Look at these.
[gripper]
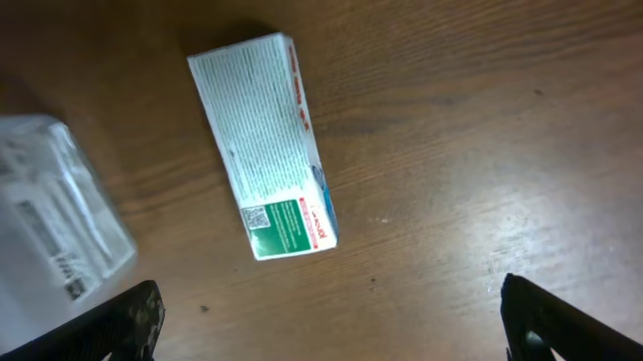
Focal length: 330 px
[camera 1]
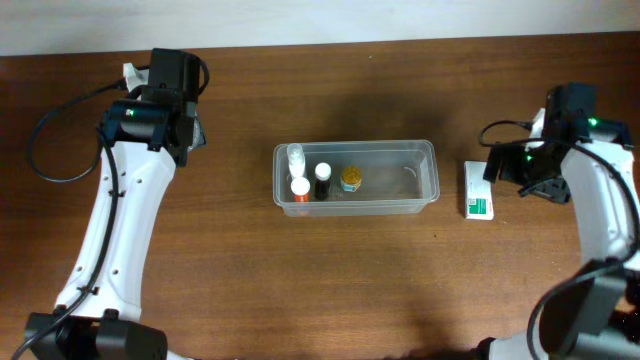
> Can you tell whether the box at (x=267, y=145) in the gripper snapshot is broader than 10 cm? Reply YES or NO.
NO
